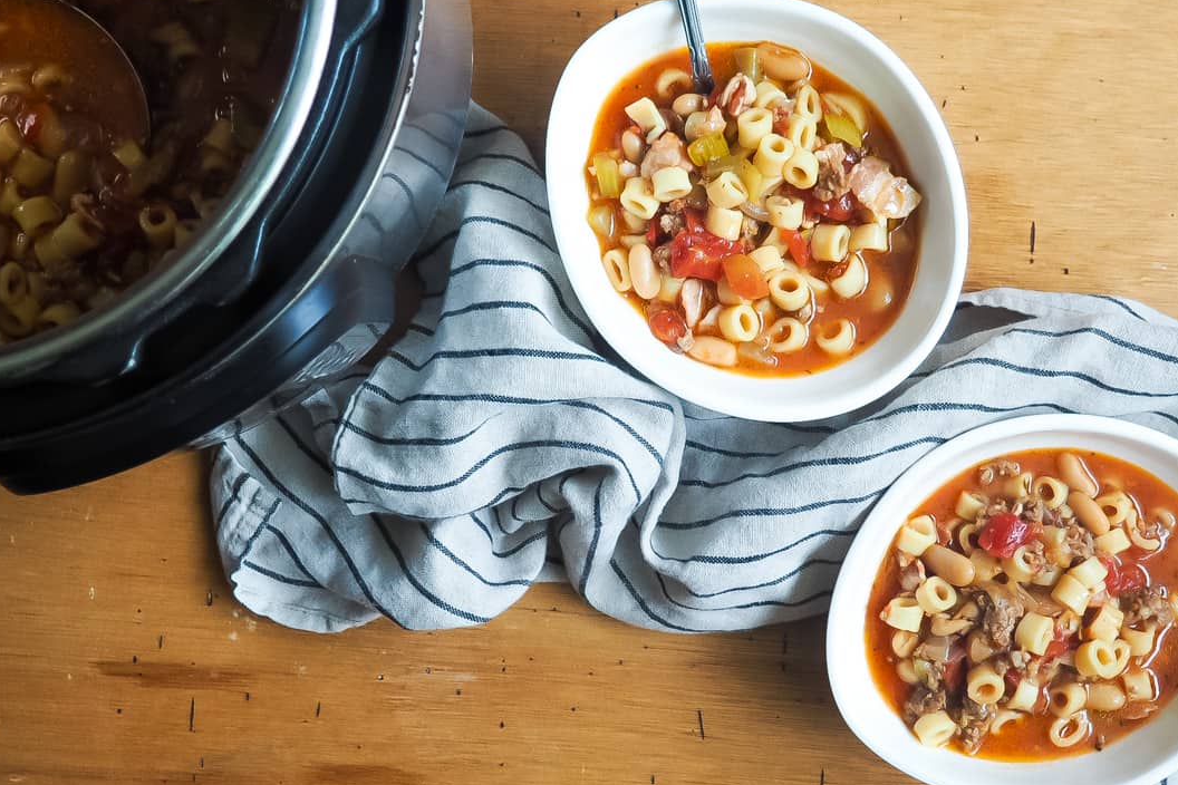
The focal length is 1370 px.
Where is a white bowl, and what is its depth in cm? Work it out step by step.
Location: (840, 60)
Endpoints: (602, 28), (916, 366)
Size in pixels = sqrt((916 - 602)^2 + (366 - 28)^2) = 461 px
Actual size: about 18.0 cm
Distance = focal length * actual size / size in pixels = 1370 * 18.0 / 461 = 53.5 cm
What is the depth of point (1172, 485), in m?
0.55
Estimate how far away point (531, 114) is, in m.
0.58
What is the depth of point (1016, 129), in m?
0.58
